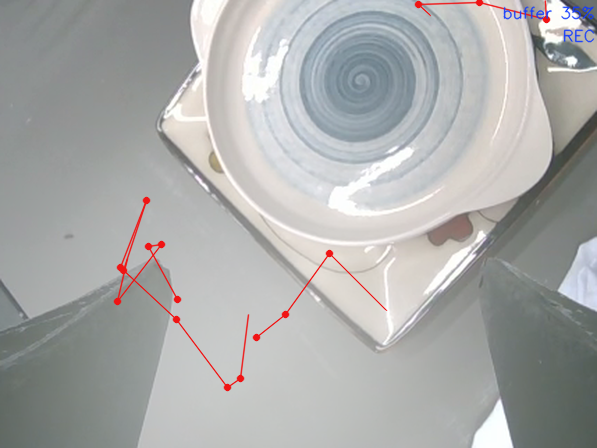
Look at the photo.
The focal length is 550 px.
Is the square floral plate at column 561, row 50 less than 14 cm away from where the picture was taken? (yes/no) No
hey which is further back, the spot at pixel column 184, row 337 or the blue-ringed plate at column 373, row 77 spot at pixel column 184, row 337
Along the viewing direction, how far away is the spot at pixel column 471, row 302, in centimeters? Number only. 30.4
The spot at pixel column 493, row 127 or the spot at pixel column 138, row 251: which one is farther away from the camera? spot at pixel column 138, row 251
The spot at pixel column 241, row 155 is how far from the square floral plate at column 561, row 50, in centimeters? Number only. 18.7
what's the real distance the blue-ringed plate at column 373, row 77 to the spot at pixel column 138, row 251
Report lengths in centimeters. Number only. 20.0
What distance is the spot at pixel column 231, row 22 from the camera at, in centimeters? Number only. 32.4
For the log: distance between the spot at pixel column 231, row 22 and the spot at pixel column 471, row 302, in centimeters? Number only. 21.5
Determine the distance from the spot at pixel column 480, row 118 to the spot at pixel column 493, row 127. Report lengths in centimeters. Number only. 0.8
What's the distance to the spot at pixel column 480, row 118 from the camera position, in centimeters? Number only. 28.3
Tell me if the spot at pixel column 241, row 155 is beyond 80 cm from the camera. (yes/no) No
